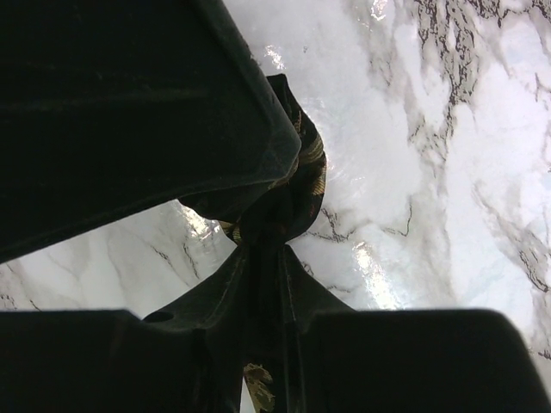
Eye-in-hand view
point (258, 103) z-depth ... 0.066 meters.
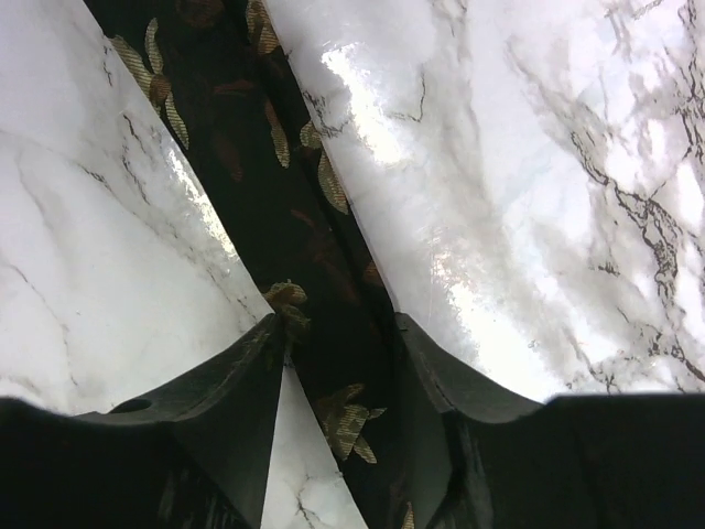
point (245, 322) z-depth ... 0.154 meters.
